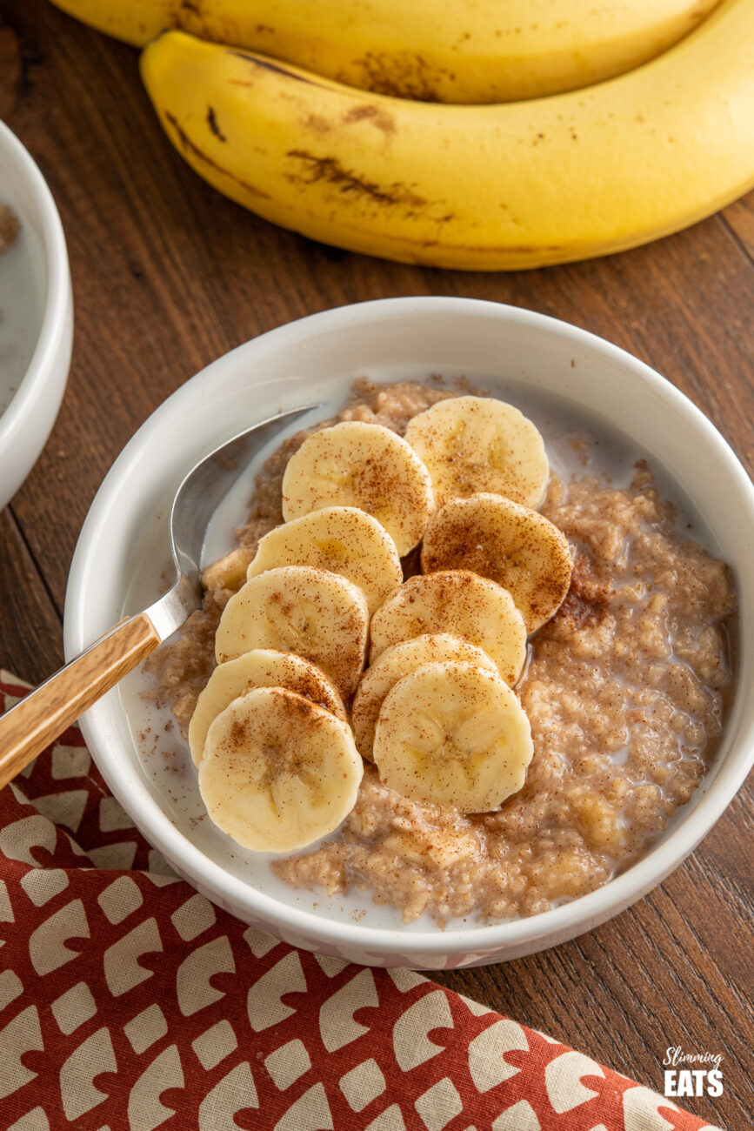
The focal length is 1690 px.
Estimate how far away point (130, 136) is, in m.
0.464
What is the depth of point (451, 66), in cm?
42.4
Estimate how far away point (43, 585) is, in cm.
41.2
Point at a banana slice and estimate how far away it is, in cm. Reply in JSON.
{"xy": [278, 770], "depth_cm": 34.5}
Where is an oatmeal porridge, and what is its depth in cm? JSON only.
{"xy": [572, 697], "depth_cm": 35.6}
